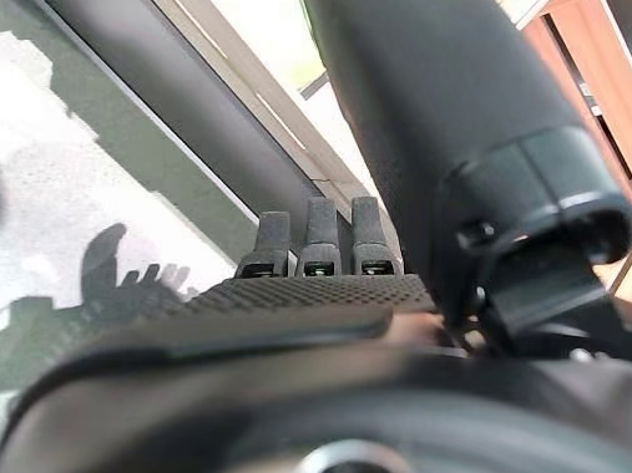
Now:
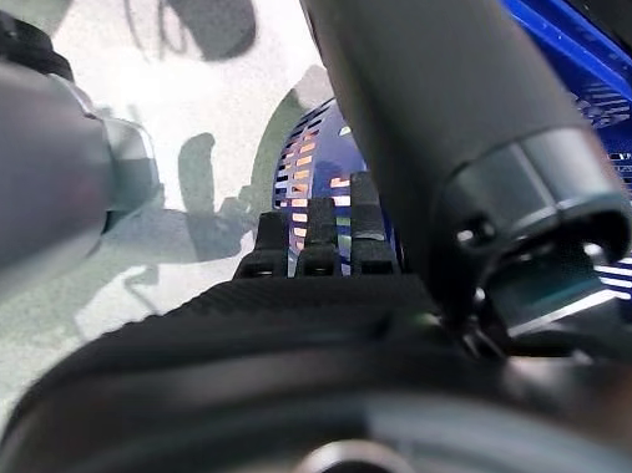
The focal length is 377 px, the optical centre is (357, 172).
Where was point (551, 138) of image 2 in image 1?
moved
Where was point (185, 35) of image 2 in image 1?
[43, 265]
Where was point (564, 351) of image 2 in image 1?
on the gripper
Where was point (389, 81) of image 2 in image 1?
on the gripper
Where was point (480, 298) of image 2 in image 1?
on the gripper
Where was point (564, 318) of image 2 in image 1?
moved
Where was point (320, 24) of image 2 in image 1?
on the gripper
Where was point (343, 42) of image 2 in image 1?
on the gripper
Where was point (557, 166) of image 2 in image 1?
moved
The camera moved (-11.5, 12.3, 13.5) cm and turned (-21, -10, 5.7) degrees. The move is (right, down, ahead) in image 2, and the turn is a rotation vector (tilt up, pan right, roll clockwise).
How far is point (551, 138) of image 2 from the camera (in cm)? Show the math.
Same point in image 1: it moved, so can't triangulate
Depth ≈ 5.3 cm
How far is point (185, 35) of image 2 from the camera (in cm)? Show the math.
Same point in image 1: (43, 265)
Lens distortion: small
Corrected for the turn = (43, 265) rotated by (21, 10, -5.7) degrees = (151, 146)
Disparity in y = 146 - 35 = 111 px
Pixels from centre = 146 - 172 = -26 px
Depth = (focal length · move down - pixels from centre · move ahead) / disparity = (377 · 12.3 - (-26) · 13.5) / 111 = (4637.1 - (-351)) / 111 = 4988.1 / 111 = 44.9 cm
